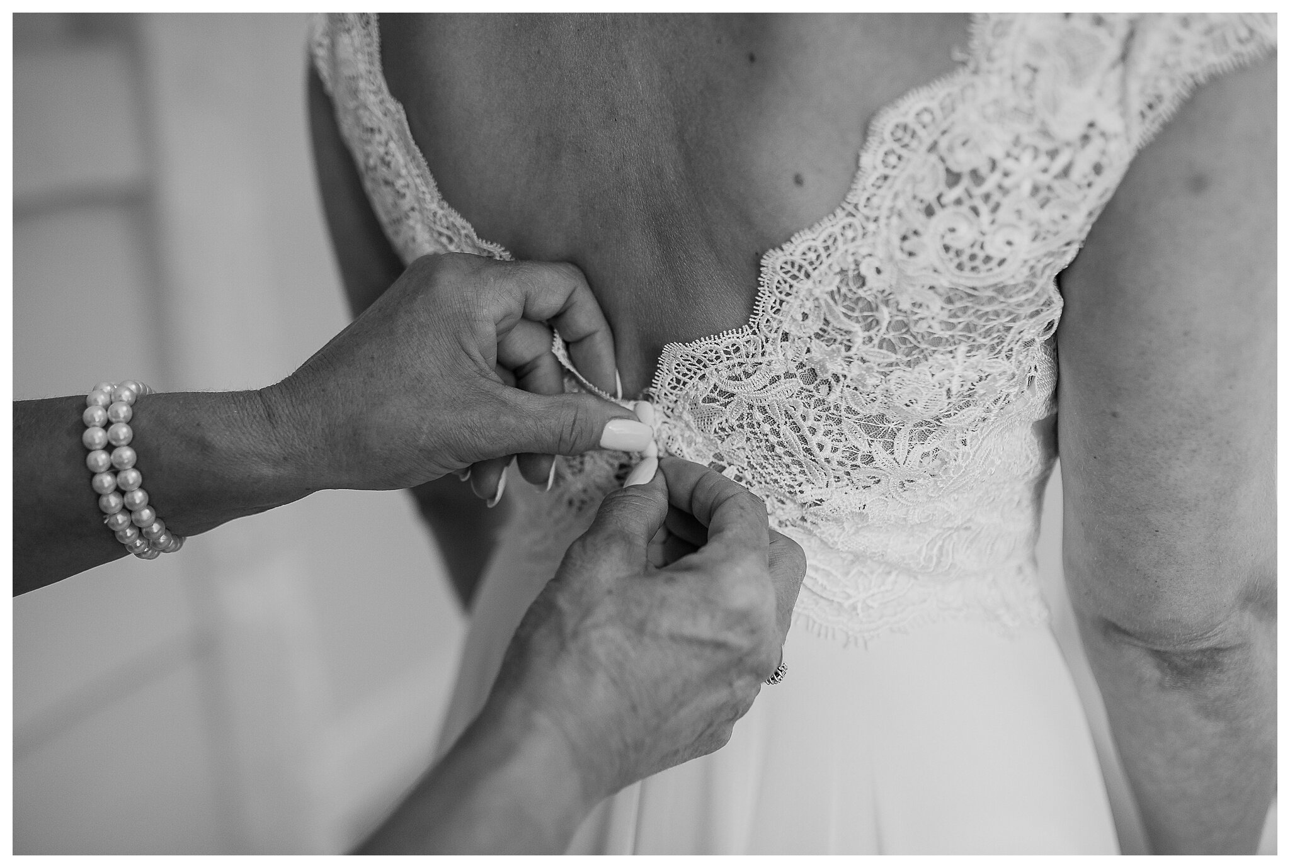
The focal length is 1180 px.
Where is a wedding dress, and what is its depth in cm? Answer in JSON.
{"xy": [873, 446], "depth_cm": 42.0}
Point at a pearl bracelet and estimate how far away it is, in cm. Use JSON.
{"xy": [125, 474], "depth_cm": 43.5}
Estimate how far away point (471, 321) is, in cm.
41.8
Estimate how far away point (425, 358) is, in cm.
41.8
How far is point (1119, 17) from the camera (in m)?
0.33
